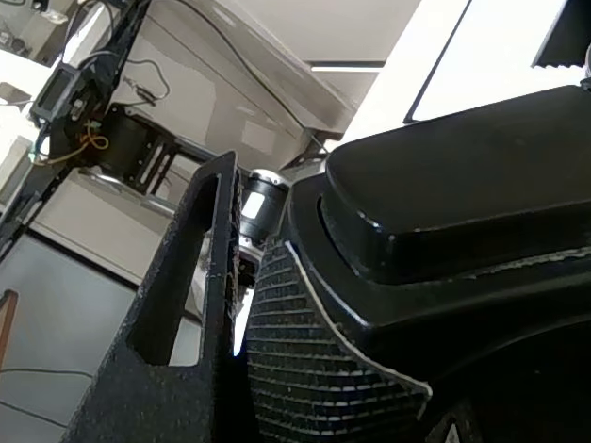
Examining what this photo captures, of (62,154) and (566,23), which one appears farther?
(62,154)

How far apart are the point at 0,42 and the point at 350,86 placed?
1111 mm

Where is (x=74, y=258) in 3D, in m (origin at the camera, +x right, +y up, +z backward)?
(-0.617, -0.103, -1.692)

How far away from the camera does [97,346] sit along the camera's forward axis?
68.96 inches

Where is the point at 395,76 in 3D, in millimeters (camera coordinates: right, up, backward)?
(75, 109, -466)

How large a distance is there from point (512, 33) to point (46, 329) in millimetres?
1630

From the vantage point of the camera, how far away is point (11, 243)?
1.29 metres

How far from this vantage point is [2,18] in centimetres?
181.7

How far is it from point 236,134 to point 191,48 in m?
0.28

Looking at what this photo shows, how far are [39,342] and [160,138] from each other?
71.6cm

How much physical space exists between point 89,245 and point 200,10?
0.73 metres

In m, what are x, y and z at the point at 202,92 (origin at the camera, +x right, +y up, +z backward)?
(-0.260, 0.358, -1.691)

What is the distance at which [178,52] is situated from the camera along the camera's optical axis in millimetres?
1630

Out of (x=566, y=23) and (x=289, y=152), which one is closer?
(x=566, y=23)

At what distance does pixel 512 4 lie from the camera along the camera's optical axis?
0.28 m

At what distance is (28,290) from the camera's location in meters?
1.61

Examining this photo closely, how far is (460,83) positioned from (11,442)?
156.5 cm

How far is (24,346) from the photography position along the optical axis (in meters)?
1.61

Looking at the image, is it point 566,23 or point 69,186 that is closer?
point 566,23

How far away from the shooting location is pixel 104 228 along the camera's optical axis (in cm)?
175.0

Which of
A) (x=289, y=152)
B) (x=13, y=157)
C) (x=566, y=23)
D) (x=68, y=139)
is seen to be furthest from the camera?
(x=289, y=152)

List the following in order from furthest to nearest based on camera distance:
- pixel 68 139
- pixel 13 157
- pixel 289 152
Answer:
pixel 289 152
pixel 13 157
pixel 68 139

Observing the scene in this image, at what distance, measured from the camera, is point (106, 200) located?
173.1 cm
